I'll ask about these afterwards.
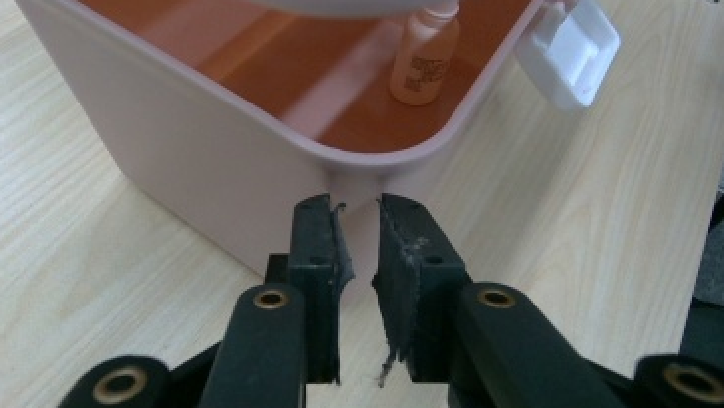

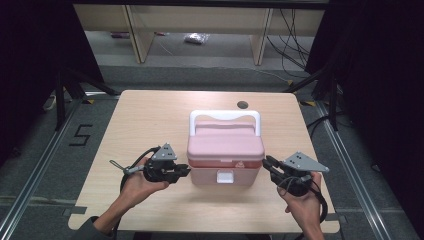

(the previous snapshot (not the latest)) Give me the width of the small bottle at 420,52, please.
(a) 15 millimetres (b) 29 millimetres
b
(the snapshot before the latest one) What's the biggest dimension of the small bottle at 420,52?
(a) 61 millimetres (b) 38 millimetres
a
